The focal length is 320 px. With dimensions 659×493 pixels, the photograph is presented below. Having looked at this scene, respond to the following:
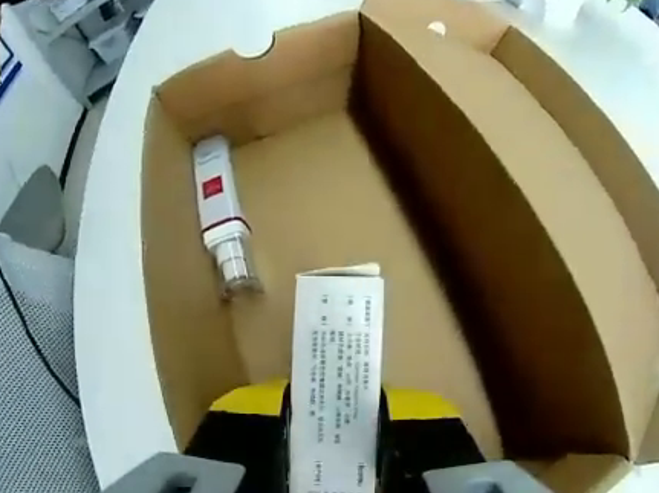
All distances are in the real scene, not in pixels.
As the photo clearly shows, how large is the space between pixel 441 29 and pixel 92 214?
360mm

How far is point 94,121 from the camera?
158.3 cm

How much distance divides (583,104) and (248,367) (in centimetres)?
30.6

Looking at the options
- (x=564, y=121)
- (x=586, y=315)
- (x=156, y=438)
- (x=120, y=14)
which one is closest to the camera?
(x=586, y=315)

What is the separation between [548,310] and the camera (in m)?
0.11

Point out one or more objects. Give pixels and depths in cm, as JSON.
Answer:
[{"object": "white carton", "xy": [337, 374], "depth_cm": 9.2}]

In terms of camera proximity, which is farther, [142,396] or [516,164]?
[142,396]

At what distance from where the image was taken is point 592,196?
0.545 ft

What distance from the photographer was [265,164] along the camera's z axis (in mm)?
236

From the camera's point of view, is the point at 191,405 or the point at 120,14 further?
the point at 120,14

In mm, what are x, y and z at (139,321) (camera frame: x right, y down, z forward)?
(-140, 57, 205)

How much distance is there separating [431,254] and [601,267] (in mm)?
105

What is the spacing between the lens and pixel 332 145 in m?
0.24

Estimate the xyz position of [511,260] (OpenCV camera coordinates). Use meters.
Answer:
(0.081, 0.007, 0.129)

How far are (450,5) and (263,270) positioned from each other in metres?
0.24

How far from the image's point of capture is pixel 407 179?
0.708ft

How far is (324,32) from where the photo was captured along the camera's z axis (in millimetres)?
183

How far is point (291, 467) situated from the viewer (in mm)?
82
